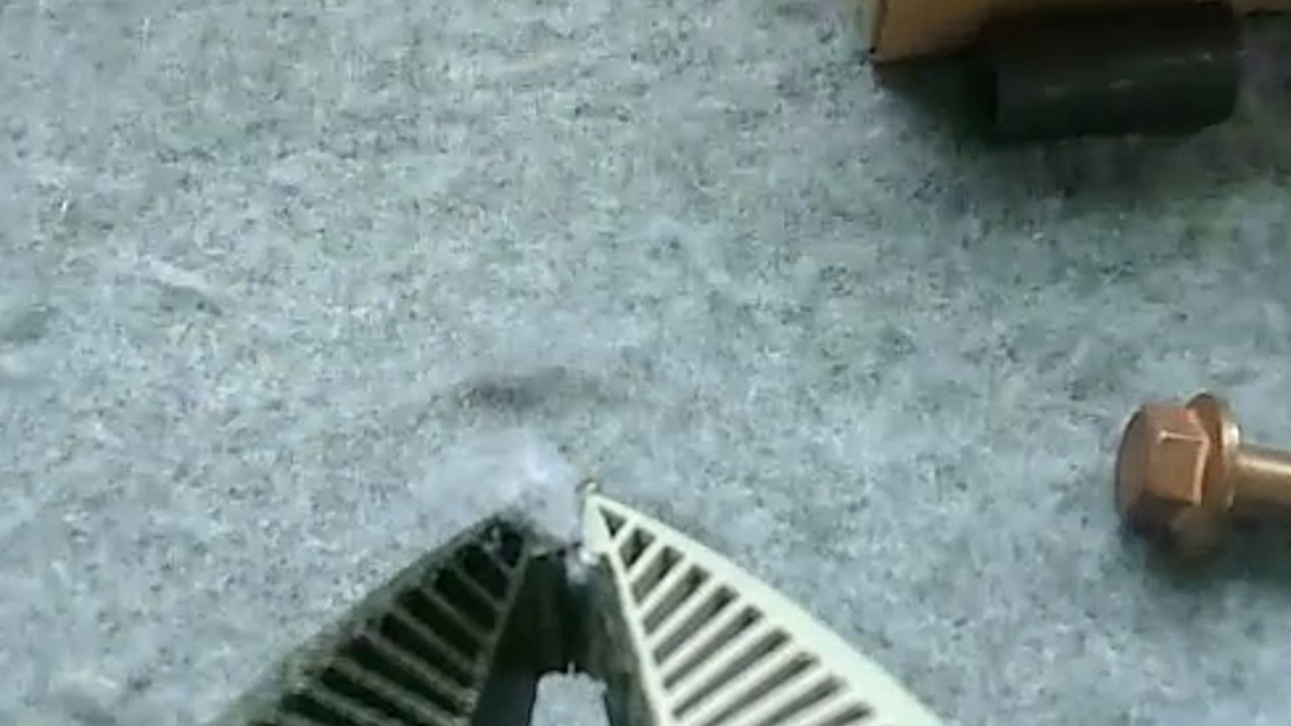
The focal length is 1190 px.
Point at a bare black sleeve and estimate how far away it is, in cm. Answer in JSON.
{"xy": [1110, 67], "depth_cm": 16.9}
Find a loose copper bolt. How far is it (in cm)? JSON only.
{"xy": [1273, 484], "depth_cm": 14.8}
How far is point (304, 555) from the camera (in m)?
0.170
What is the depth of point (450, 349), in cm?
17.9
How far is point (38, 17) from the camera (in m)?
0.213
